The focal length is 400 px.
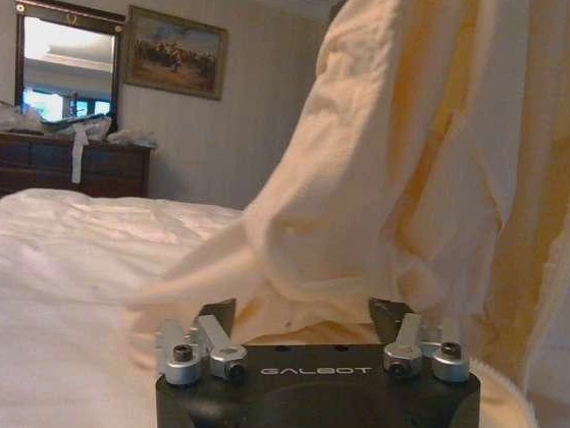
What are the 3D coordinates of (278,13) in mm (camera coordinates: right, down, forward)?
(-57, -1873, 3761)

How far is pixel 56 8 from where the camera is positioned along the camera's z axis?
300.2cm

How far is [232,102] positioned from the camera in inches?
145.39

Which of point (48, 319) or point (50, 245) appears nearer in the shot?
point (48, 319)

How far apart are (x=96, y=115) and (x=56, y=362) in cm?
302.1

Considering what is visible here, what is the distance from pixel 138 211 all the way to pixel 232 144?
258.9cm

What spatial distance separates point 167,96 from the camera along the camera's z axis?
345.8cm

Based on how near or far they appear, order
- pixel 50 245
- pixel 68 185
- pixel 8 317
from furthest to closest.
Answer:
pixel 68 185 > pixel 50 245 > pixel 8 317

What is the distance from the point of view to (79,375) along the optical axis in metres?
0.29

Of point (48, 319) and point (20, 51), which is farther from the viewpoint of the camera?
point (20, 51)

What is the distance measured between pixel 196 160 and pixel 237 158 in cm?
38.4

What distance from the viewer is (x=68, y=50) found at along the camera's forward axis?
3.08m

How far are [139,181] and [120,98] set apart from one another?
82.5 cm

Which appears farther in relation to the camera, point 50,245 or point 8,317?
point 50,245

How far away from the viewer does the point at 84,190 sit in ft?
9.31

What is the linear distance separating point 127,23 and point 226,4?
87.5 cm

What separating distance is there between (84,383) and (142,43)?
3.56 metres

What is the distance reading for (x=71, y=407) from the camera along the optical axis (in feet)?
0.83

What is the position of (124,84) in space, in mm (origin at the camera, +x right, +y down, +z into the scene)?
(-1319, -1072, 3304)

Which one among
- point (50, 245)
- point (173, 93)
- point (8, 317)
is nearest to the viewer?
point (8, 317)

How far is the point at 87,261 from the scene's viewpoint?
568mm

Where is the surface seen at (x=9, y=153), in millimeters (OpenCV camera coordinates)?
(-1825, -402, 2638)

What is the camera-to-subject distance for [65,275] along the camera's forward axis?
0.51m
